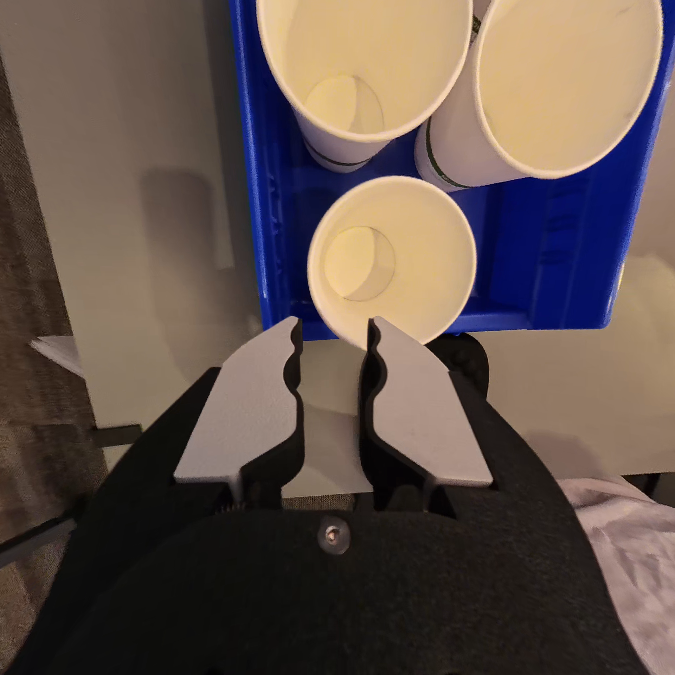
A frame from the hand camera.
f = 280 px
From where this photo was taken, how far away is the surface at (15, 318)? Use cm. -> 91.0 cm.
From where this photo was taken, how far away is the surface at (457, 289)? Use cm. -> 16.0 cm.
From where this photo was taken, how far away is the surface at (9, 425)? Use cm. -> 100.0 cm.
